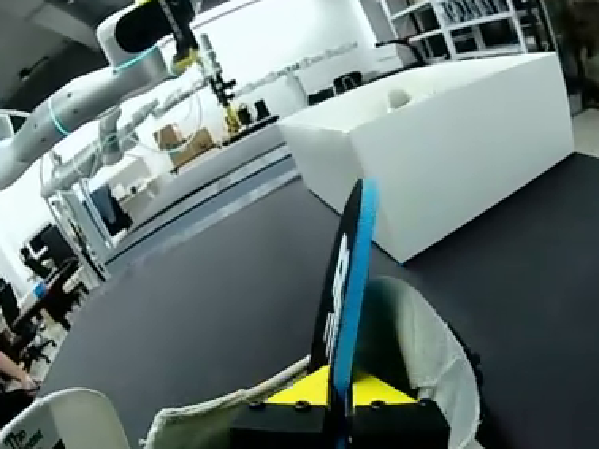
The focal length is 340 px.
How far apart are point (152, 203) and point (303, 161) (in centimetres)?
139.6

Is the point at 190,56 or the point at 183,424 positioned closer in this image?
the point at 183,424

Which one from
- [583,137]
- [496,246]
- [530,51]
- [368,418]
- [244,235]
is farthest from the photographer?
[530,51]

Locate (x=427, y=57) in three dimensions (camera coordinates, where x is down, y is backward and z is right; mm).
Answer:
(-2458, -4156, 1764)

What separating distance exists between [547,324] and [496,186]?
0.18 meters

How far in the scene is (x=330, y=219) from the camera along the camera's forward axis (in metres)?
0.48

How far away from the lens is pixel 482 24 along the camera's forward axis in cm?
304.7

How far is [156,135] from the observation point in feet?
13.07

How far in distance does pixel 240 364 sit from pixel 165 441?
178mm

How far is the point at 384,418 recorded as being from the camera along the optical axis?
0.07m

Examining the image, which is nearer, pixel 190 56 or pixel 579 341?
pixel 579 341

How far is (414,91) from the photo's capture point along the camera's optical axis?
0.58 m

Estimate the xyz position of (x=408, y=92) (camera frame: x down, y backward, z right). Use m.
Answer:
(-0.257, -0.583, 0.201)

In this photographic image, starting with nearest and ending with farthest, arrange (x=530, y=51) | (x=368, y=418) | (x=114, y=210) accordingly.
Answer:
(x=368, y=418) < (x=530, y=51) < (x=114, y=210)

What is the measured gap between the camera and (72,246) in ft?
5.75

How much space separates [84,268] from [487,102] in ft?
7.91

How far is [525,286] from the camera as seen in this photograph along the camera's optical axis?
21.2 centimetres

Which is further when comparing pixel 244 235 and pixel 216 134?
pixel 216 134

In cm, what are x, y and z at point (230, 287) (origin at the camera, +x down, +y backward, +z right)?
(8.4, -44.0, -9.4)

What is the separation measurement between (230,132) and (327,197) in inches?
145.63

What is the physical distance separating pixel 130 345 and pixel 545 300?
0.52m

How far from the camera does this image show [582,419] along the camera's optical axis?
0.351ft

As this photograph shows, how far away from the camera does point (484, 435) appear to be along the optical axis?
13.7 centimetres
